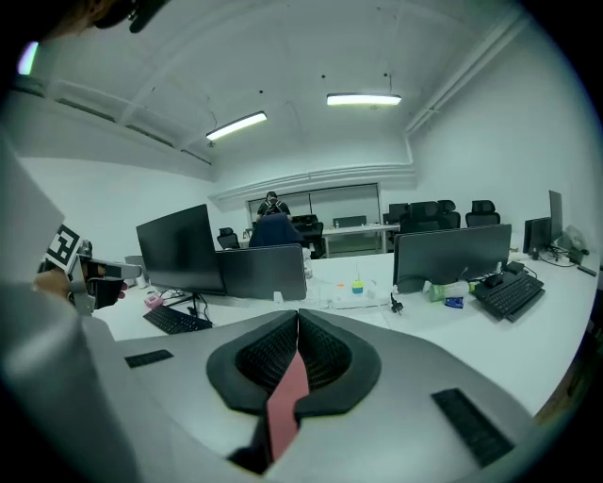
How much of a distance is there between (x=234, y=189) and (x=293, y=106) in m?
2.267

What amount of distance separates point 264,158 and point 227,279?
3601 millimetres

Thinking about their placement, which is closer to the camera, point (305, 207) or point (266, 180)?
point (266, 180)

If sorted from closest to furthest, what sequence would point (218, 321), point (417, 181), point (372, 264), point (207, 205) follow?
point (218, 321) → point (372, 264) → point (417, 181) → point (207, 205)

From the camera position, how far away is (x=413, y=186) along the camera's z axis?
2.834m

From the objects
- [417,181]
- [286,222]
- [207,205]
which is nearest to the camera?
[286,222]

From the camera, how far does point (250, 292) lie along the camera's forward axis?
0.627 meters

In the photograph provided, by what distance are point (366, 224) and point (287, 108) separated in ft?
10.173

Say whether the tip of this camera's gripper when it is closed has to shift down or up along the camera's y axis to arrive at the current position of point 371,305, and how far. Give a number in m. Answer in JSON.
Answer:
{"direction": "down", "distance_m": 0.198}

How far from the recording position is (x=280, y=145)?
3236 mm

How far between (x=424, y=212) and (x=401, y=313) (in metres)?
1.143

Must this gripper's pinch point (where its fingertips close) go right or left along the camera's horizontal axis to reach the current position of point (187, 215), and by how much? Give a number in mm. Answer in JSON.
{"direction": "left", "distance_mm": 418}

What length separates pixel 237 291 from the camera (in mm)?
643

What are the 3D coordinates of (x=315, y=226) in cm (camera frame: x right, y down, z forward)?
(30.6, -20.1, 251.1)

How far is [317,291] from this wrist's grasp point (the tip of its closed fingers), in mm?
584

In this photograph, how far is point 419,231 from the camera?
42.25 inches

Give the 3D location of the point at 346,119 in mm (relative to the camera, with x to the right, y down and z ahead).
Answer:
(1105, -2719, 2605)

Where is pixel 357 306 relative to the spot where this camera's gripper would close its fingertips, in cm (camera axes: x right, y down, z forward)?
(23.0, 20.1, 37.3)

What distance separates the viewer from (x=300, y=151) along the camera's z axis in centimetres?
319.6

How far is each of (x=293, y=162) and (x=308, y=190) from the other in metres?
0.787

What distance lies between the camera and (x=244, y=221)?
391.2 centimetres

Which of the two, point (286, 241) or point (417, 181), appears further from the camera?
point (417, 181)

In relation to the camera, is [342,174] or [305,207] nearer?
[342,174]

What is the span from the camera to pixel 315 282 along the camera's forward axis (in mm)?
749

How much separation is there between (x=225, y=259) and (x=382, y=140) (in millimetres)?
4051

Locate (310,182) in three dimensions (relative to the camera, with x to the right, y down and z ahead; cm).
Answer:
(31.0, -138.4, 339.3)

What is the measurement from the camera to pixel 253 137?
3055 millimetres
